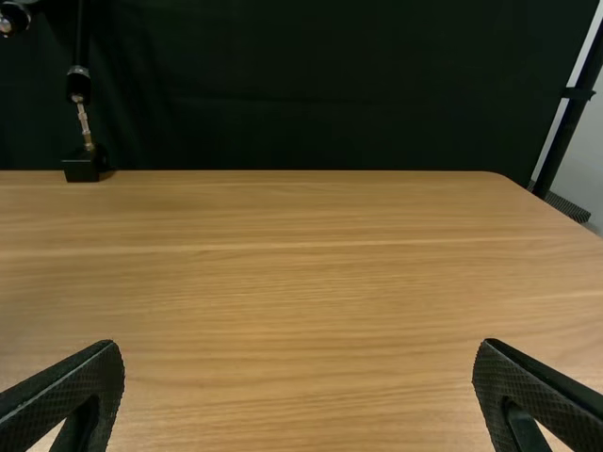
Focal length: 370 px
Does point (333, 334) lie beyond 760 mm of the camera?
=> No.
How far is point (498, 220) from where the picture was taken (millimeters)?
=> 505 mm.
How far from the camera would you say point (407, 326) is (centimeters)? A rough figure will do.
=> 32 cm.
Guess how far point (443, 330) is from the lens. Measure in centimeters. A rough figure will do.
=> 32 cm.
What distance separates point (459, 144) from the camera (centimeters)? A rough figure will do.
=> 76 cm.
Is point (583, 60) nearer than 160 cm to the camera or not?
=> Yes.
